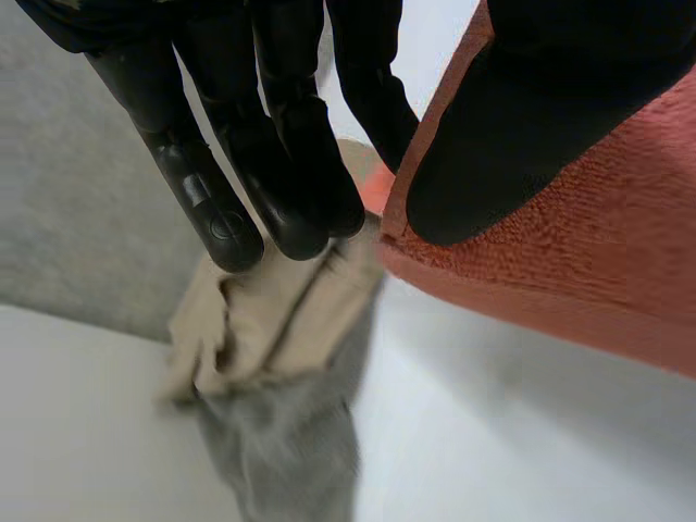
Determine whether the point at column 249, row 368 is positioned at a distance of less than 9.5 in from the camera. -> no
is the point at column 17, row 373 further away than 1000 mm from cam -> no
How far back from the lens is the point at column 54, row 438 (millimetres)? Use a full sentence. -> The distance between the lens and the point at column 54, row 438 is 437 mm.
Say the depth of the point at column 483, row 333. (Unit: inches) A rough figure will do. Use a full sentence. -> Looking through the camera, the point at column 483, row 333 is about 10 in away.
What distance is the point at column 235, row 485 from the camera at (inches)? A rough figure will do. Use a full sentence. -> The z-distance from the camera to the point at column 235, row 485 is 17 in.
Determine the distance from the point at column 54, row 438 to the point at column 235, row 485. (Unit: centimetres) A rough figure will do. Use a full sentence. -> The direct distance between the point at column 54, row 438 and the point at column 235, row 485 works out to 19 cm.
